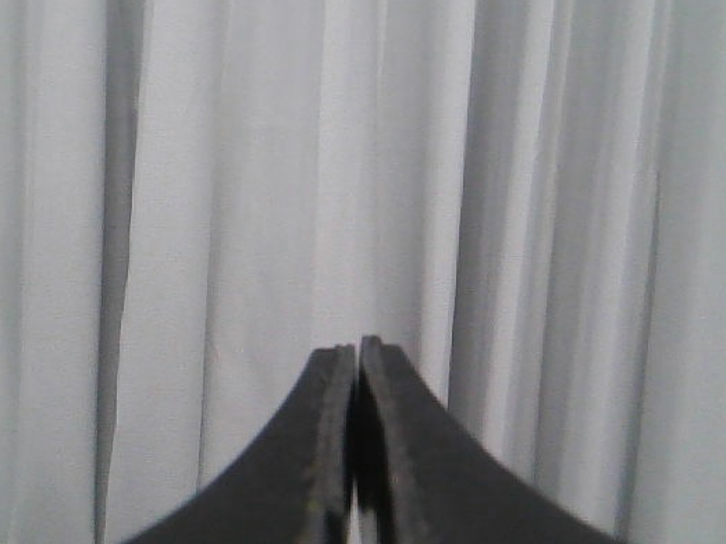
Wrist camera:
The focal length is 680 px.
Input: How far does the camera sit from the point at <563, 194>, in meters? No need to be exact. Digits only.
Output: 0.71
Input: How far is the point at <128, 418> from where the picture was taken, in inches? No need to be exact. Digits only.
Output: 26
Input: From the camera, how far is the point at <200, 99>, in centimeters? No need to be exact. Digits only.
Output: 64
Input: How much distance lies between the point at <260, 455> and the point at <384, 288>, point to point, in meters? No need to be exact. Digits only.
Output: 0.62
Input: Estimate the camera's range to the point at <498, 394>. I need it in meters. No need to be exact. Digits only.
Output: 0.70
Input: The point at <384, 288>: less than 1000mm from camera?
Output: yes
